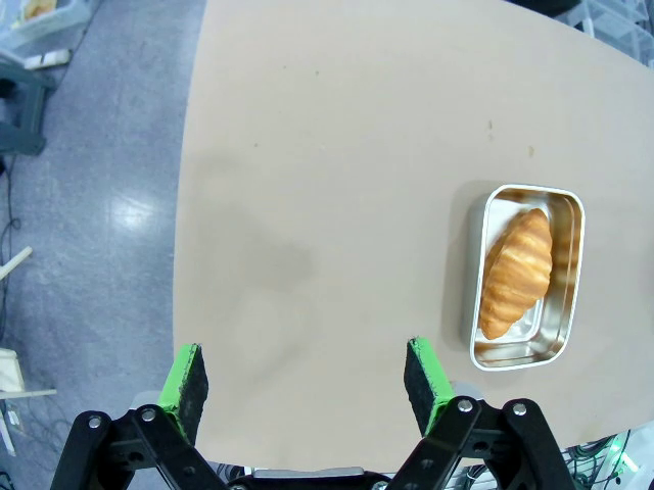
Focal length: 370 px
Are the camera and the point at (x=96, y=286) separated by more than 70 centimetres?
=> yes
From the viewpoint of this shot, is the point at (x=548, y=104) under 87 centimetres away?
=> yes
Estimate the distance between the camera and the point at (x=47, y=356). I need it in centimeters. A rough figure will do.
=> 127 centimetres
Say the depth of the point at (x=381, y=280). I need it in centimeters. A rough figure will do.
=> 38 centimetres
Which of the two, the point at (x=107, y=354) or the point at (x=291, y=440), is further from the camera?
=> the point at (x=107, y=354)
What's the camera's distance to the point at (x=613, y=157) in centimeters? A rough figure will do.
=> 37 centimetres
